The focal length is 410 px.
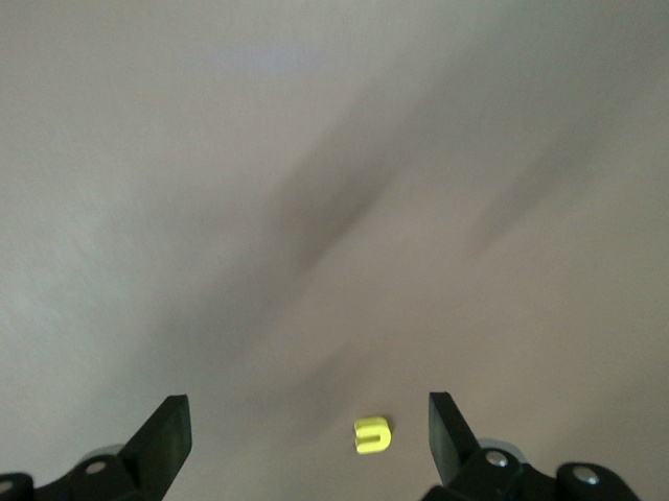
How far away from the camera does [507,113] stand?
0.214 meters

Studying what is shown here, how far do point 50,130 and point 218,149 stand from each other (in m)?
0.080

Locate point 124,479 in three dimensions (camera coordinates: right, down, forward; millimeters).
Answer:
(-52, 56, 98)

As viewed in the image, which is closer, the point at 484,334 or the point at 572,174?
the point at 572,174

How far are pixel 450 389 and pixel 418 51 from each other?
21.3 centimetres

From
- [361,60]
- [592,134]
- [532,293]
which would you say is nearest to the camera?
[361,60]

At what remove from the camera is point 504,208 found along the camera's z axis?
0.233 m

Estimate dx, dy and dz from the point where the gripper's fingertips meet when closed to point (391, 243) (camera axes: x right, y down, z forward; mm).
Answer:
(42, -65, 70)

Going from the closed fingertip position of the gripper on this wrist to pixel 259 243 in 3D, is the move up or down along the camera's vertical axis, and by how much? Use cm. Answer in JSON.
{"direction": "up", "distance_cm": 6.4}

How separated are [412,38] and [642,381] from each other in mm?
292

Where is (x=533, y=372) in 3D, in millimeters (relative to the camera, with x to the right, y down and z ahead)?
(137, 84, 279)

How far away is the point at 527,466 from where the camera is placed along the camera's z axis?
106 mm

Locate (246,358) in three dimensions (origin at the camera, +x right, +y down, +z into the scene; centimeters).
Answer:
(-5.6, 6.6, 25.1)

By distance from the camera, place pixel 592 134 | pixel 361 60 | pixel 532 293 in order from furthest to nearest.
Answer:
pixel 532 293, pixel 592 134, pixel 361 60

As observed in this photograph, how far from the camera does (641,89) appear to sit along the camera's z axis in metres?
0.217

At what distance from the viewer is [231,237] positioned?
0.222m

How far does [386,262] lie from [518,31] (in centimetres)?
13.7

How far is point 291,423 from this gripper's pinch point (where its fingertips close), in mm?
124

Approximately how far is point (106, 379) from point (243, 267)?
0.114 m

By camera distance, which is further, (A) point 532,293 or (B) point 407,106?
(A) point 532,293

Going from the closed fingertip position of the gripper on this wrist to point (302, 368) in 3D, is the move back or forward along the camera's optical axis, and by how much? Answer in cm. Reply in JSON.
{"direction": "forward", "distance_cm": 9.4}

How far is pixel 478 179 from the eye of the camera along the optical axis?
22.5 cm

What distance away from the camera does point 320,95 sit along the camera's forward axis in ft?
0.661

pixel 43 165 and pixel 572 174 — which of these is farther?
pixel 572 174

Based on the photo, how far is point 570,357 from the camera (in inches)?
10.98

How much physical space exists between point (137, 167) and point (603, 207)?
26.4cm

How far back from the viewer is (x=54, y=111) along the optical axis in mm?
192
